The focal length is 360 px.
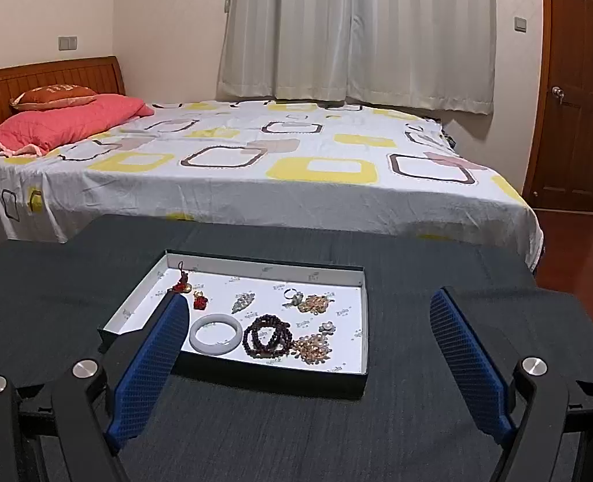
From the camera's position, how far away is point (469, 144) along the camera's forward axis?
78.36 inches

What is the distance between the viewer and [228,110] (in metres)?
1.791

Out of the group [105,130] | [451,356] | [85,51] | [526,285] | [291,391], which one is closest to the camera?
[451,356]

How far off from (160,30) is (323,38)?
1.131 metres

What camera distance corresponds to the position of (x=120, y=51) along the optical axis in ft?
6.778

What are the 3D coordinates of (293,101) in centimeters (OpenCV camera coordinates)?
(-2.5, -83.0, 201.4)

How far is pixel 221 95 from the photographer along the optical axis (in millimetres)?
2125

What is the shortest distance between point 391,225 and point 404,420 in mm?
478

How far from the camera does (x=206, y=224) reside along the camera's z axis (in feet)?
2.542

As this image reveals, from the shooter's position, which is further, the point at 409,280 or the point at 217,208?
the point at 217,208

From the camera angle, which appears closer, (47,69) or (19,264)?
(19,264)

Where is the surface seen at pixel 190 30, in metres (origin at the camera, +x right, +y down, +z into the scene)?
(-0.710, -1.346, 1.951)

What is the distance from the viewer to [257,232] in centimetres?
74.1

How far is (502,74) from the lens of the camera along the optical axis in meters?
1.742

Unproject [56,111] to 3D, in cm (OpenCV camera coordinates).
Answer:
(-109.0, -54.4, 125.2)

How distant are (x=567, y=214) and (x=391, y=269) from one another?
2.302m

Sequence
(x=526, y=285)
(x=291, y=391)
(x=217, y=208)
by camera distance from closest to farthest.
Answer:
(x=291, y=391) < (x=526, y=285) < (x=217, y=208)

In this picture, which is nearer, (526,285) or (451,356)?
(451,356)

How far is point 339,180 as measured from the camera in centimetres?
76.8

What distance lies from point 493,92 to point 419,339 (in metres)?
1.960

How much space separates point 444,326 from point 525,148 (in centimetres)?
242.5

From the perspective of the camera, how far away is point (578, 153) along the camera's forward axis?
1847 millimetres

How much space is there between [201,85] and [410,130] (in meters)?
1.411
